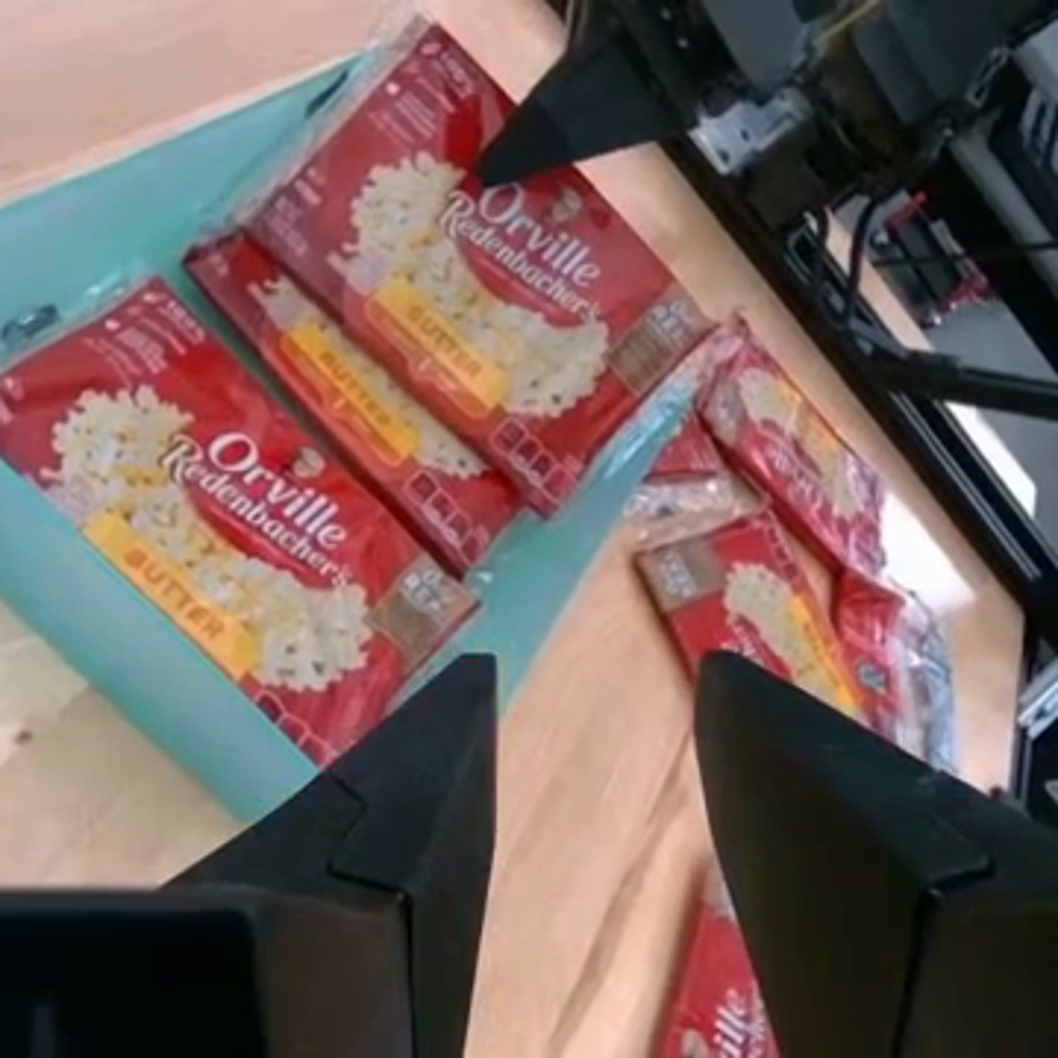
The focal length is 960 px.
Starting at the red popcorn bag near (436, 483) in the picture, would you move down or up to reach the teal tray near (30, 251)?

Up.

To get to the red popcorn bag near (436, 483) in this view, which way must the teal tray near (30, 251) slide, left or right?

Right.

